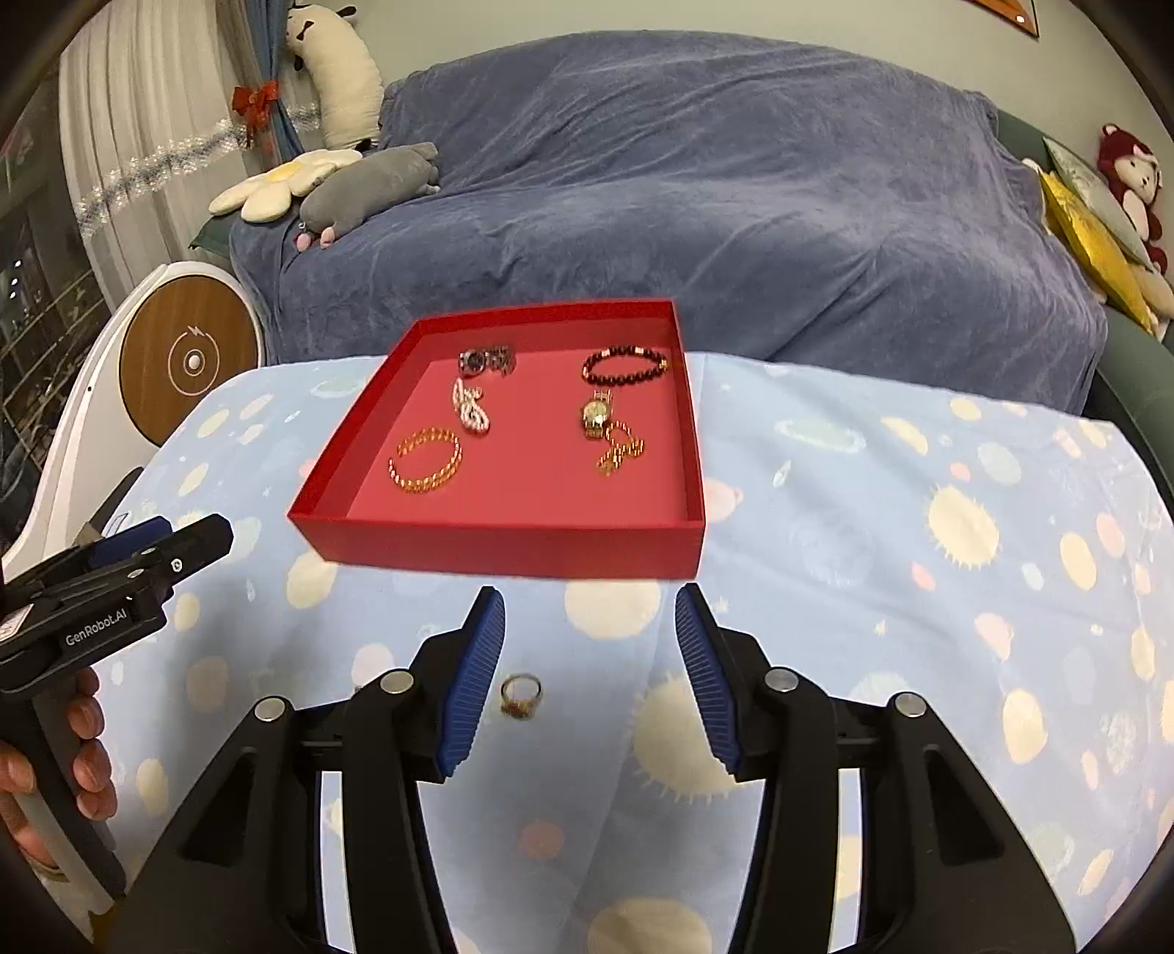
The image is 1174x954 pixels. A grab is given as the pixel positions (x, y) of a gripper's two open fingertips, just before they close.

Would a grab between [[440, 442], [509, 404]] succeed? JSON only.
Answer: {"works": true}

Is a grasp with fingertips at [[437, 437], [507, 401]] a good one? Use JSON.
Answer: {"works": true}

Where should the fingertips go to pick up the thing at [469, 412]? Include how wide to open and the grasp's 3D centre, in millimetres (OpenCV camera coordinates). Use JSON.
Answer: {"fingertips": [[451, 420], [484, 401]], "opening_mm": 32, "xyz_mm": [-96, -52, 351]}

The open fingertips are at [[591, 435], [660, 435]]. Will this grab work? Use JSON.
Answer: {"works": false, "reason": "finger_hits_object"}

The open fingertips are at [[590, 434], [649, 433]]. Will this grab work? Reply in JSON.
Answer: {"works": false, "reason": "finger_hits_object"}

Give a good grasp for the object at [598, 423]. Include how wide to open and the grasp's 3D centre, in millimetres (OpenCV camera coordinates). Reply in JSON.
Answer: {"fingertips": [[569, 424], [627, 419]], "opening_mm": 42, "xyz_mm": [8, -40, 326]}

